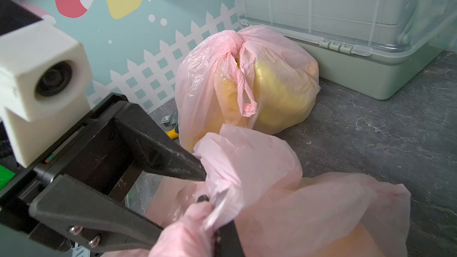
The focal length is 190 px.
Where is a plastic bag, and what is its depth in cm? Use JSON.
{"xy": [247, 77], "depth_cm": 28.0}
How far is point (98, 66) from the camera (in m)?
0.566
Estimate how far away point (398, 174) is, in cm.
27.0
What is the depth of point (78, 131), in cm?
13.6
